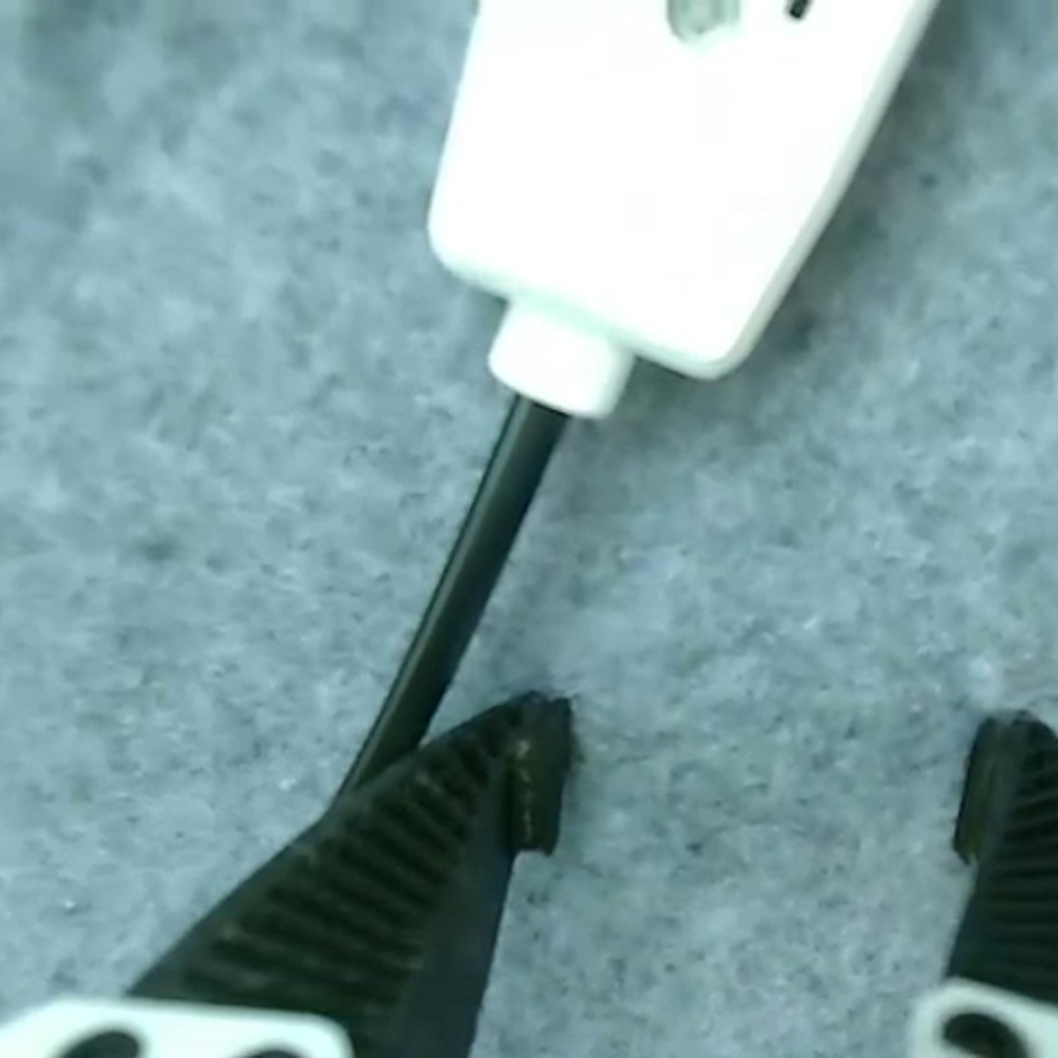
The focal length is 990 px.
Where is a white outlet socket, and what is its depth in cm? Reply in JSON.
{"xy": [666, 166], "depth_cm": 10.0}
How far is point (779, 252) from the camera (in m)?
0.102
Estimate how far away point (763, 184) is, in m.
0.100
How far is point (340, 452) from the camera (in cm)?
14.0
